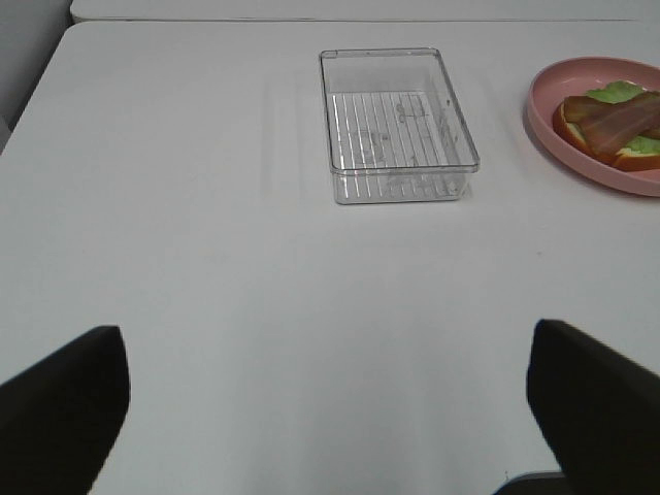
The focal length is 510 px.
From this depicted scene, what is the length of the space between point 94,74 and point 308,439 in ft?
1.588

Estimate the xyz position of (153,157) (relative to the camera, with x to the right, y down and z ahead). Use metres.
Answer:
(-0.175, -0.068, 0.512)

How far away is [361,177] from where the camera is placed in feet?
1.508

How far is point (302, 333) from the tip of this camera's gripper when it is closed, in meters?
0.277

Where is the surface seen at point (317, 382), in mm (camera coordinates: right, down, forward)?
(-8, 113, 367)

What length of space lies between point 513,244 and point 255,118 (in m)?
0.297

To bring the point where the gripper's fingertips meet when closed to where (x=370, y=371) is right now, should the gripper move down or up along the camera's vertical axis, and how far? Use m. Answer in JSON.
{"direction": "down", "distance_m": 0.076}

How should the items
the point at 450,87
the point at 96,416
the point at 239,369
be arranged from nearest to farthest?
the point at 96,416 → the point at 239,369 → the point at 450,87

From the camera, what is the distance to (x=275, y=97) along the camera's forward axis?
581mm

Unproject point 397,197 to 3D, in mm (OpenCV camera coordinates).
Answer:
(66, -26, 483)

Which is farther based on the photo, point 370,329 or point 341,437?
point 370,329

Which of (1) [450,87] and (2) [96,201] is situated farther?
(1) [450,87]

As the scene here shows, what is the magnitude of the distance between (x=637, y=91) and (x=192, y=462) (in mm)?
572

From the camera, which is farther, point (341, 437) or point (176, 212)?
point (176, 212)

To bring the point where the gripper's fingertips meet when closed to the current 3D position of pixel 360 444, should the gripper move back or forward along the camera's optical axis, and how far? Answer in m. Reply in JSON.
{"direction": "forward", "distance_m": 0.219}

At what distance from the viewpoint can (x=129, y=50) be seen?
63.2cm

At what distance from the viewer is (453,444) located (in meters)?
0.342

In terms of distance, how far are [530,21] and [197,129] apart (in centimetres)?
48.1

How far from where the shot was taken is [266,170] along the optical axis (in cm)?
50.6

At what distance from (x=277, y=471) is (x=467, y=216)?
0.276 m

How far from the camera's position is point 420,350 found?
1.265 feet

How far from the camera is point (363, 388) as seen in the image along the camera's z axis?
365mm

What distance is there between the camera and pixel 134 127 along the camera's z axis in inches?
21.25

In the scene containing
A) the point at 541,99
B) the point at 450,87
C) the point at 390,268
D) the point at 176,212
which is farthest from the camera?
the point at 541,99

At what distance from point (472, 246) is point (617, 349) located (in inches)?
5.25

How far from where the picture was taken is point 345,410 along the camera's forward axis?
35.4 centimetres

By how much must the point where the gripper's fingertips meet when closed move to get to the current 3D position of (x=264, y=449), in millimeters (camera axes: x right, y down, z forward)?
(-42, 116, 216)
